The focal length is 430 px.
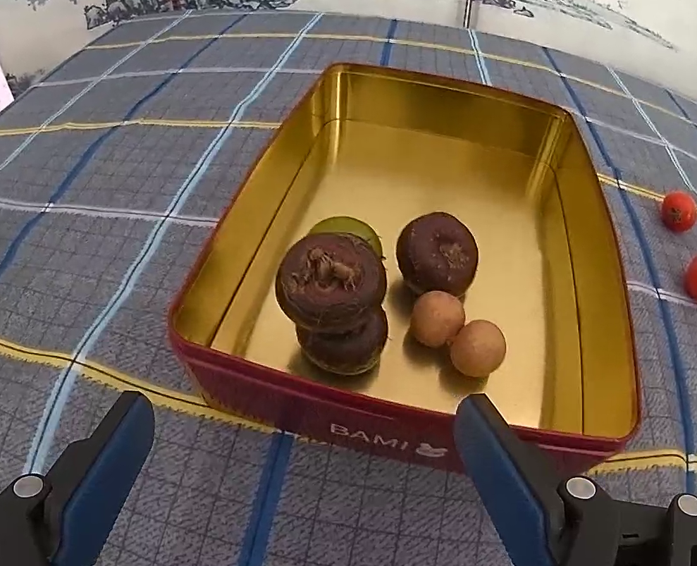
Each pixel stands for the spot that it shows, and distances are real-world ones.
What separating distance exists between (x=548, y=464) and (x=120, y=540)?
0.512 feet

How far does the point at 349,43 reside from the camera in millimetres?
432

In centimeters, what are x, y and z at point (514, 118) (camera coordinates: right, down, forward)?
(12.1, -11.6, 27.9)

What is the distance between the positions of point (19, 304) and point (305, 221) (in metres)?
0.18

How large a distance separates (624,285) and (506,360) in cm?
6.6

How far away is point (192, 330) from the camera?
0.16 metres

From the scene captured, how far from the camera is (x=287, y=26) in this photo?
1.551 ft

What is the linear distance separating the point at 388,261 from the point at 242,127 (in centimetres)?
16.8

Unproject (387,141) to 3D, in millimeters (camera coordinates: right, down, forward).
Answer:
(30, -101, 299)

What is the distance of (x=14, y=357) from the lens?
177 mm

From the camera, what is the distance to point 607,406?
0.501 feet

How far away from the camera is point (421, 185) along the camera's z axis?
271mm

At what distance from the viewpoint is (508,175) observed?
0.928ft

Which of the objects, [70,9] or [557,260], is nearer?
[557,260]

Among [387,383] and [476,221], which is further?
[476,221]

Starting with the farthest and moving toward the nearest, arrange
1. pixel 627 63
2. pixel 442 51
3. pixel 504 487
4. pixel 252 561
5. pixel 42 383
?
pixel 627 63, pixel 442 51, pixel 42 383, pixel 252 561, pixel 504 487

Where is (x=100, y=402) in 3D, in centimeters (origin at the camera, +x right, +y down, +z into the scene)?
(-11.0, 5.5, 16.6)

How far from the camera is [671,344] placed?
0.658ft

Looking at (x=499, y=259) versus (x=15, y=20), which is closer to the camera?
(x=499, y=259)

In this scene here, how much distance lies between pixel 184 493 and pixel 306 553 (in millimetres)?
53

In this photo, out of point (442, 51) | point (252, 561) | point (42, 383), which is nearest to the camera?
point (252, 561)

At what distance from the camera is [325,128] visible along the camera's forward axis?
29.9cm

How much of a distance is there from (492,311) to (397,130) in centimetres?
16.4
